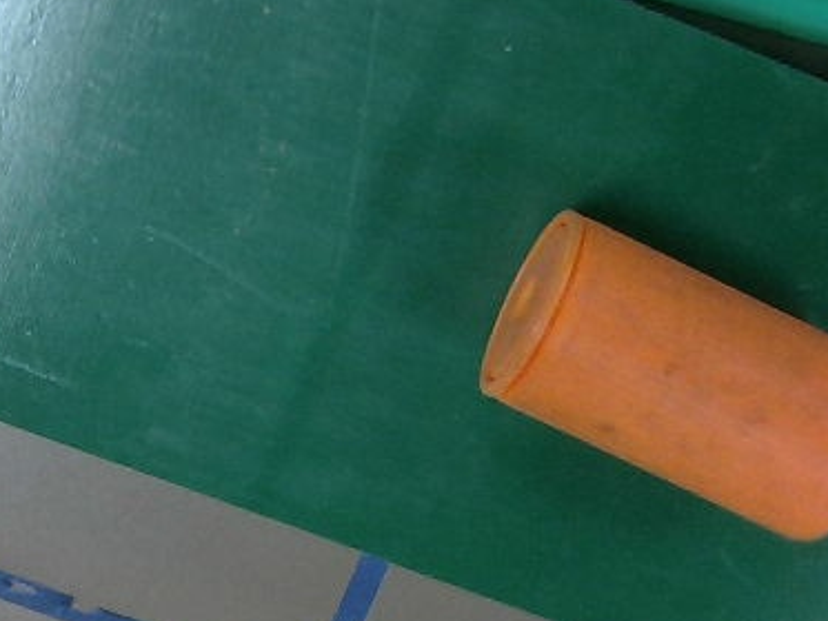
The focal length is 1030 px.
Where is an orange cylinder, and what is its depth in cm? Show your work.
Position in the image: (620, 344)
Endpoints: (651, 472), (738, 292)
Size in pixels = sqrt((738 - 651)^2 + (472 - 292)^2) = 200 px
Real size ≈ 4.5 cm
Distance from the camera = focal length * real size / size in pixels = 1030 * 4.5 / 200 = 23.2 cm
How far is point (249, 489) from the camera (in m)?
0.26
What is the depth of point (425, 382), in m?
0.26
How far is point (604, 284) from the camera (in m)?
0.22
